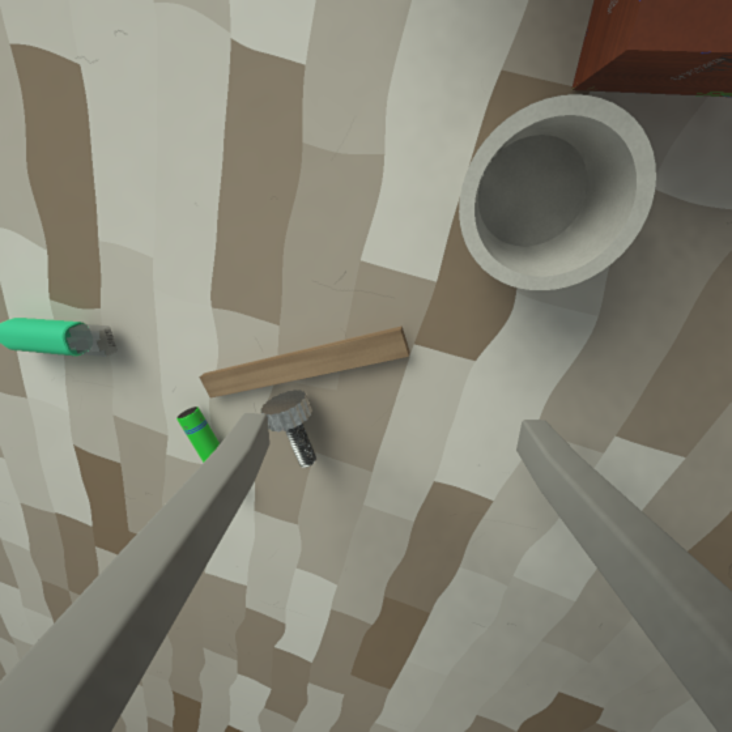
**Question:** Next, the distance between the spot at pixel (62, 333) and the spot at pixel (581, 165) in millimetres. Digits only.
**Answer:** 198

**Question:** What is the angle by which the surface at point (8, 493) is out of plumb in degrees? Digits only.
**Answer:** 90

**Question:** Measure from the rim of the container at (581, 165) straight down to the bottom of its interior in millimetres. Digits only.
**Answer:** 31

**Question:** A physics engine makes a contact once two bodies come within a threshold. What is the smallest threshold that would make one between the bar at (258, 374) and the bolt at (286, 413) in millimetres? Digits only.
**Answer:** 5

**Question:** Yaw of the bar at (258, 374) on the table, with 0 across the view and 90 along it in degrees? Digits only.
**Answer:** 19

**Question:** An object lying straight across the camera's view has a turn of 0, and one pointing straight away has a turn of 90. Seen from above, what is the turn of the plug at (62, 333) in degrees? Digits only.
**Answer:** 1

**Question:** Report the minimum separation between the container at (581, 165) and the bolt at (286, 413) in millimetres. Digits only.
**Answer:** 85

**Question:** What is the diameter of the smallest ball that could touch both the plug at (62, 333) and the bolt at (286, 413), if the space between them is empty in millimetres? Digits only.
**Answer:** 72

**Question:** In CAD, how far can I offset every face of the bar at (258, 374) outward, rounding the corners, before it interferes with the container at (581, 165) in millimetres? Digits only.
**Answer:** 40

